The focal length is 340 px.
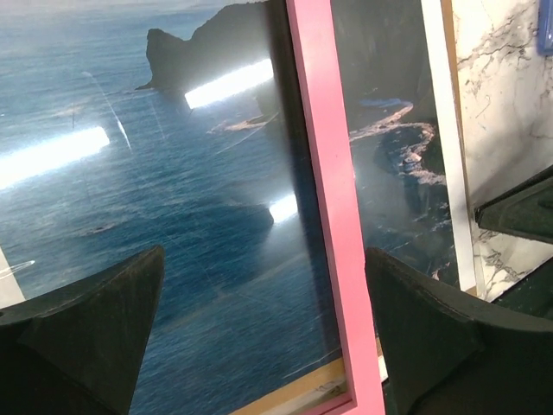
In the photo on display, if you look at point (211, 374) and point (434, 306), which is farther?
point (211, 374)

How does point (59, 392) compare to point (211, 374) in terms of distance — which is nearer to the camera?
point (59, 392)

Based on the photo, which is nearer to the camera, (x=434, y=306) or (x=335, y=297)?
(x=434, y=306)

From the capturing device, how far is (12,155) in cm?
15.4

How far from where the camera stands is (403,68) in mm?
225

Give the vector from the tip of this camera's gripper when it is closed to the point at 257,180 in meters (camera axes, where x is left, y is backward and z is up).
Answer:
(0.006, -0.046, 0.037)

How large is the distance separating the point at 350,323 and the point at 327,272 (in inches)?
1.35

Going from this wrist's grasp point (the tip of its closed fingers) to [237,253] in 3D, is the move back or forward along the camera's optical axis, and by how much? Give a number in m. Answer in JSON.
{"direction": "forward", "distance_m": 0.048}

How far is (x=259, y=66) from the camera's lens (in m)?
0.187

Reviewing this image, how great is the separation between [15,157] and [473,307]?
0.624ft

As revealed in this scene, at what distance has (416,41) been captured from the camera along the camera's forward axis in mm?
227

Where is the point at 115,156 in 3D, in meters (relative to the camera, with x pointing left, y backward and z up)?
(0.082, -0.169, 0.027)

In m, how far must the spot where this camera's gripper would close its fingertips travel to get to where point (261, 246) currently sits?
0.053

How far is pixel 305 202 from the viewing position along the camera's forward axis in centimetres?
20.8

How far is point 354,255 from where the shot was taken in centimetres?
20.4

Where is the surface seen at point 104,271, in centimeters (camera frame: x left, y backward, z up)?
(5.7, -11.0, -2.0)

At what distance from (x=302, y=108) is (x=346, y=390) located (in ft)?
0.625

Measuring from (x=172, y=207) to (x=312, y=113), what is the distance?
90 mm

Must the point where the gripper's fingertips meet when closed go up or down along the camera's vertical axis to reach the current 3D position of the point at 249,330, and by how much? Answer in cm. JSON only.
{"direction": "down", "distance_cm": 5.4}

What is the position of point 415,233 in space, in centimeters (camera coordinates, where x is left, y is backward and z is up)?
(-9.8, -24.5, -1.6)

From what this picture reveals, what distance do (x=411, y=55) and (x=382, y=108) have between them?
43mm

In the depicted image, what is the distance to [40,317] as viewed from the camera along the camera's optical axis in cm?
7.3

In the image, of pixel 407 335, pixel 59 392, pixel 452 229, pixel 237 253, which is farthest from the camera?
pixel 452 229

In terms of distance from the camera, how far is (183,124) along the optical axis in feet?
0.583

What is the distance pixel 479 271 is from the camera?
28.1 cm

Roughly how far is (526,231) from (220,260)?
0.644ft

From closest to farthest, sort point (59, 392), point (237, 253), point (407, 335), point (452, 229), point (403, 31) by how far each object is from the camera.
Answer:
1. point (59, 392)
2. point (407, 335)
3. point (237, 253)
4. point (403, 31)
5. point (452, 229)
